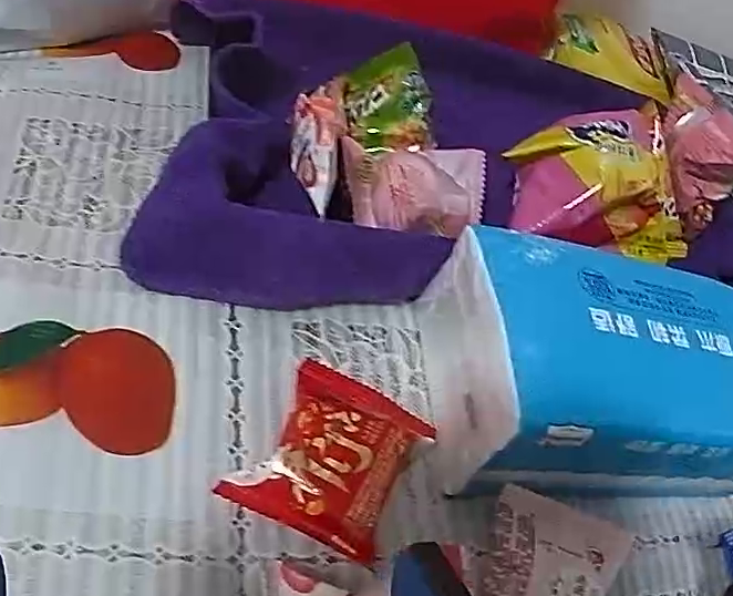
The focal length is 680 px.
Operator: Report the depth value at the spot at (670, 122).
Robot: 378 mm
Operator: Tell me the distance from the camera to the spot at (523, 456).
Robot: 215 mm
Operator: Determine the distance from the spot at (670, 122) to the spot at (344, 39).
Robot: 204 mm
Operator: Please compare the spot at (557, 554) and the spot at (344, 39) and say which is nearer to the camera.
Robot: The spot at (557, 554)
